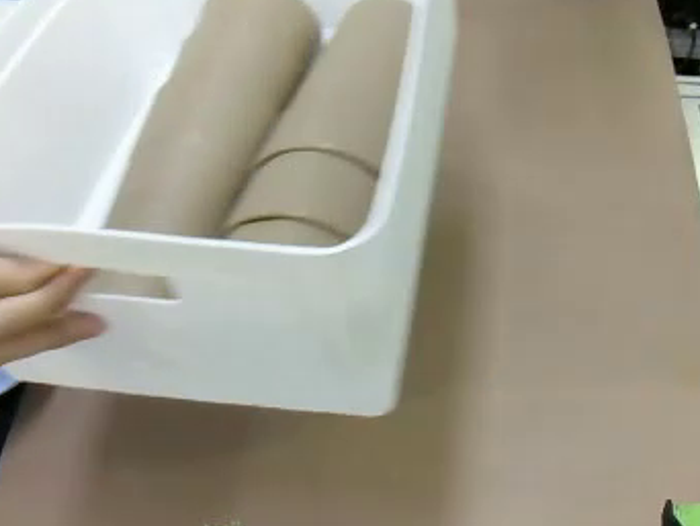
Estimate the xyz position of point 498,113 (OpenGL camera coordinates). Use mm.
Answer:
(152, 156, -748)

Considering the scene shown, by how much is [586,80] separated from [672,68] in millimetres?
105

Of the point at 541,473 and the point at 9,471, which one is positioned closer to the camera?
the point at 541,473

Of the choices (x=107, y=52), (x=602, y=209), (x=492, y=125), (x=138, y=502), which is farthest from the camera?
(x=492, y=125)

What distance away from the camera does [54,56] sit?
0.421 m

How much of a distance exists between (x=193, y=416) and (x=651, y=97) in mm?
558

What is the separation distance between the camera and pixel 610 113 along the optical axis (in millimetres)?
724

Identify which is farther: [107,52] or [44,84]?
[107,52]

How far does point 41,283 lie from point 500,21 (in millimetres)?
724

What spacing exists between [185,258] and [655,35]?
2.404 ft

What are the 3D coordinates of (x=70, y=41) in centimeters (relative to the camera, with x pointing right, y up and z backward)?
(-17.7, 14.2, -43.7)

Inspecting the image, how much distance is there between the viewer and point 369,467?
1.740 ft

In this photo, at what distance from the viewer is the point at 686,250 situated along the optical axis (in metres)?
0.604

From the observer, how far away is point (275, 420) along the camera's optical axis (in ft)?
1.861

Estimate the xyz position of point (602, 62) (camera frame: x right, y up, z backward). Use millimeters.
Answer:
(279, 228, -779)

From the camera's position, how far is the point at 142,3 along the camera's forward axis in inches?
20.28

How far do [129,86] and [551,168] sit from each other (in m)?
0.395

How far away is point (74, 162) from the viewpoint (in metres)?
0.433

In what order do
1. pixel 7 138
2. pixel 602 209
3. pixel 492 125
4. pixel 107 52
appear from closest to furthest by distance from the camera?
pixel 7 138, pixel 107 52, pixel 602 209, pixel 492 125

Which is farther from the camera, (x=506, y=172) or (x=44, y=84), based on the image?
(x=506, y=172)

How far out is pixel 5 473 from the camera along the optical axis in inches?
22.60

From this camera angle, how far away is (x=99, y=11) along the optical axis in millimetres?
467

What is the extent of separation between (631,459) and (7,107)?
0.471 metres
